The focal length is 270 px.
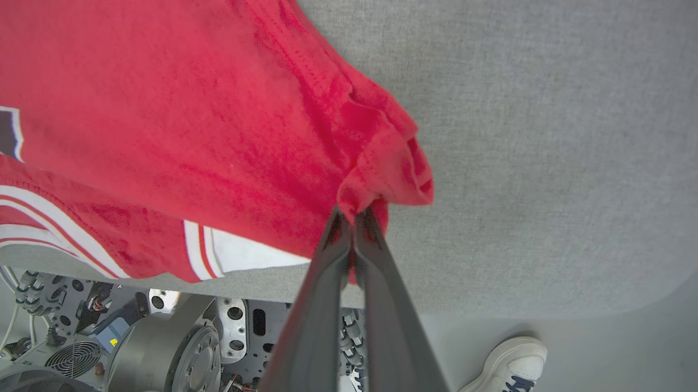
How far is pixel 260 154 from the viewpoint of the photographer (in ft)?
0.491

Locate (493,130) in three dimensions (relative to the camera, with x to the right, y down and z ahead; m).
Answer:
(0.083, -0.036, 0.150)

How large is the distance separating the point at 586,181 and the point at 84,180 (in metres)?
0.310

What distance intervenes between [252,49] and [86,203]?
15.6cm

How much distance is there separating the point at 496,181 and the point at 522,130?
0.105ft

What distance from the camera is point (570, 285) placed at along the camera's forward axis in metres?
0.182

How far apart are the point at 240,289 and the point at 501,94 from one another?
0.709ft

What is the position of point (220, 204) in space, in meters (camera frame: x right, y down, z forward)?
(-0.077, 0.007, 0.162)

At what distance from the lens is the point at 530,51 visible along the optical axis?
0.138 metres

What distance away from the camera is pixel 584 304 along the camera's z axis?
0.618 ft

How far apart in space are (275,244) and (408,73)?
12.5 cm

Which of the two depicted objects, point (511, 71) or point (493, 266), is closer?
point (511, 71)

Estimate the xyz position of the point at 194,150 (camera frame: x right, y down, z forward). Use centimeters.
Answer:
(-8.8, -2.4, 15.2)

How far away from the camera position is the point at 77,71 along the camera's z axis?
0.142m

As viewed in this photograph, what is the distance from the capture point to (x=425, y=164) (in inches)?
5.89

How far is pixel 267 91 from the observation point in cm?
13.9

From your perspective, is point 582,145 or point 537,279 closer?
point 582,145

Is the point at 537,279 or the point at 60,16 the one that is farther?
the point at 537,279

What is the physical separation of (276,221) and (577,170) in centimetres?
18.5

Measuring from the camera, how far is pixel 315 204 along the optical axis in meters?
0.155

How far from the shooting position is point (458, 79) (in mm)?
142
